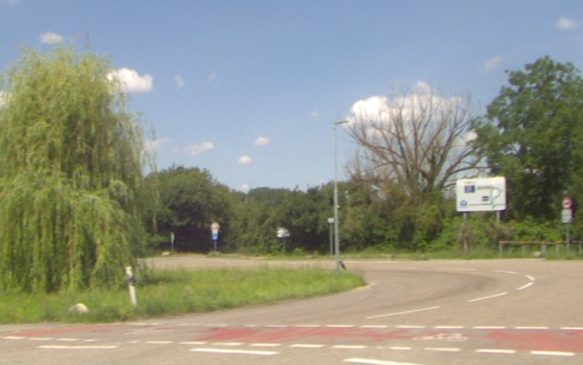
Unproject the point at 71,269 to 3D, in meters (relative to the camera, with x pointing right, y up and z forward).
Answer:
(-8.00, -2.99, 25.95)

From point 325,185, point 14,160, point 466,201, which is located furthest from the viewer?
point 325,185

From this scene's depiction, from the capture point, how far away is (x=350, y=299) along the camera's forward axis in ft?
74.5

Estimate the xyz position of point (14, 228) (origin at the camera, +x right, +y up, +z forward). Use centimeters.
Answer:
(-997, -154, 2558)

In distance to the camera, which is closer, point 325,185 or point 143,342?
point 143,342

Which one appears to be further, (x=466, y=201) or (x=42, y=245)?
(x=466, y=201)

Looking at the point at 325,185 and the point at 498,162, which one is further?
the point at 325,185

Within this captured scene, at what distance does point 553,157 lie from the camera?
2463 inches

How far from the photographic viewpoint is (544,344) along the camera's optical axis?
11.2 metres

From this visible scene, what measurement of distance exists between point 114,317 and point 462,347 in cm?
900

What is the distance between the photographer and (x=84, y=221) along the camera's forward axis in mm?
26843

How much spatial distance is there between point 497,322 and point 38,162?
1791 centimetres

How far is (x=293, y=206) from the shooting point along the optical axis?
7458 cm

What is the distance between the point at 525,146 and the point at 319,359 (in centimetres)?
5558

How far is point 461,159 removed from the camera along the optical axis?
231ft

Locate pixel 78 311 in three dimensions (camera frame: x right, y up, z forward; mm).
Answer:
(-5192, -2988, 17335)

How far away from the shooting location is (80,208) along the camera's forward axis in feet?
84.7

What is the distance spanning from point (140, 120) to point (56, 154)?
3.69m

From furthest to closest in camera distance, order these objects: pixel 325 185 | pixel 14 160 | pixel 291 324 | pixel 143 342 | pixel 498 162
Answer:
pixel 325 185 → pixel 498 162 → pixel 14 160 → pixel 291 324 → pixel 143 342

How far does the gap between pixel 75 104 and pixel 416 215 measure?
44.8 metres

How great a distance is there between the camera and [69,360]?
10.5 m

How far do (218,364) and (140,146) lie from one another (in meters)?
20.5

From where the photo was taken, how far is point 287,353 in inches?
426
